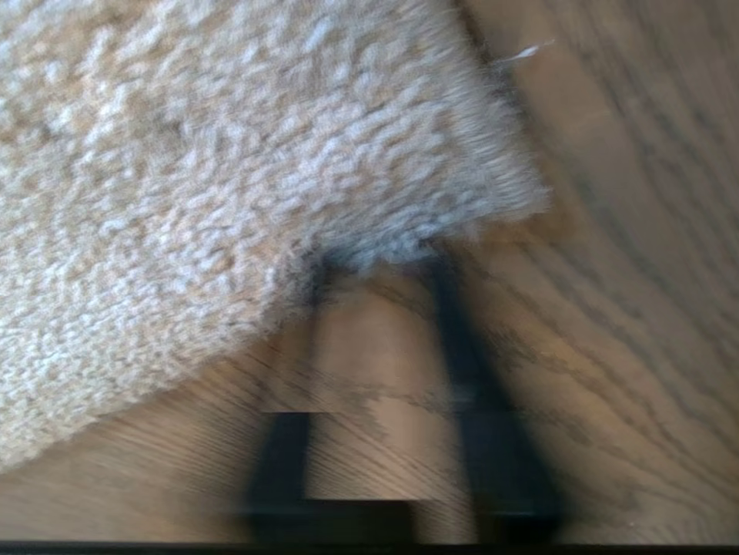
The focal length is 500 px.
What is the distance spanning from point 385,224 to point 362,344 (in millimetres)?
70

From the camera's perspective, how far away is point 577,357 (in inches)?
7.18

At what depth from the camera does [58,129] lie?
100 millimetres

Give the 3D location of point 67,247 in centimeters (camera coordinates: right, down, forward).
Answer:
(-7.6, -0.8, 12.4)

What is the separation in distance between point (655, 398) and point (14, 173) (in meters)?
0.227

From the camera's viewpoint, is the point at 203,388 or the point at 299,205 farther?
the point at 203,388

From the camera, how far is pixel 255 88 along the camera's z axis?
0.095 m

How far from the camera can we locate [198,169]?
108 millimetres

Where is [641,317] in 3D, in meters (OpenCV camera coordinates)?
(0.088, 0.013, 0.167)

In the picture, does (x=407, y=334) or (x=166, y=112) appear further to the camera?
(x=407, y=334)

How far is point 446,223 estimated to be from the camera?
111 mm

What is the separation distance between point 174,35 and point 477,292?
106 millimetres

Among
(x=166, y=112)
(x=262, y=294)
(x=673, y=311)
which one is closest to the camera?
(x=166, y=112)

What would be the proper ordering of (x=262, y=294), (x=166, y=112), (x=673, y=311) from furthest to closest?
(x=673, y=311), (x=262, y=294), (x=166, y=112)

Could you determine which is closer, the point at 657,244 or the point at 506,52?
the point at 506,52

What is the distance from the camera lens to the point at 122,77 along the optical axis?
0.093m

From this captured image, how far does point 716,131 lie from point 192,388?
17.8 centimetres

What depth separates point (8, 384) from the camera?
0.536 feet

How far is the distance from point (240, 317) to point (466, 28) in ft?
0.304

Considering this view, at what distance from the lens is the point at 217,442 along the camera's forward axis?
0.730ft

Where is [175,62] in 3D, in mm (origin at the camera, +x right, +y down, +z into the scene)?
(-35, -40, 91)

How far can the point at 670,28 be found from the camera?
10.1cm

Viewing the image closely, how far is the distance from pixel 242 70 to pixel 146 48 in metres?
0.018
